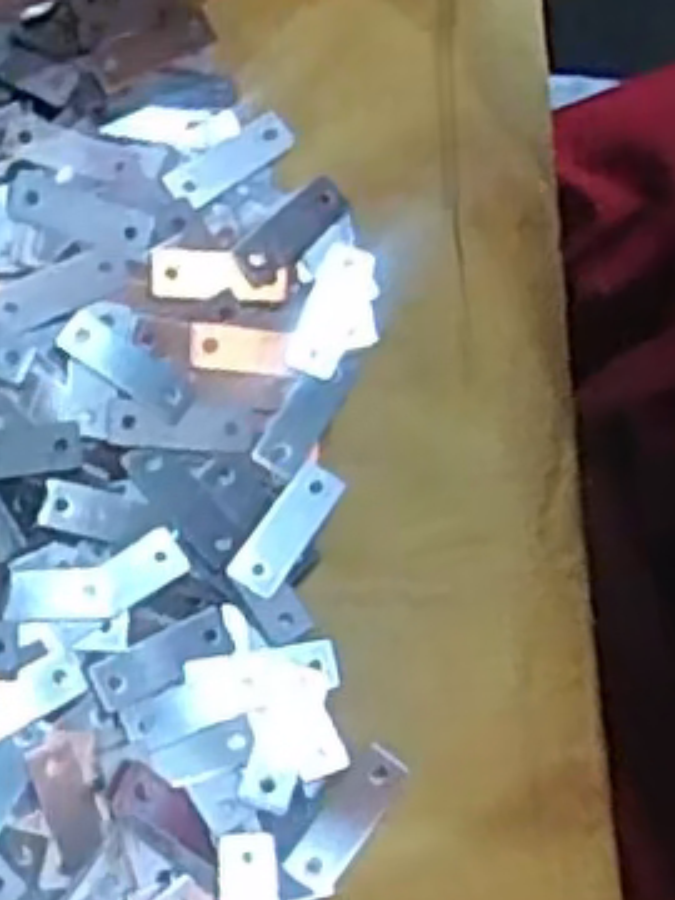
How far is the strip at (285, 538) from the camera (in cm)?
35.3
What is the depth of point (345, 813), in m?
0.33
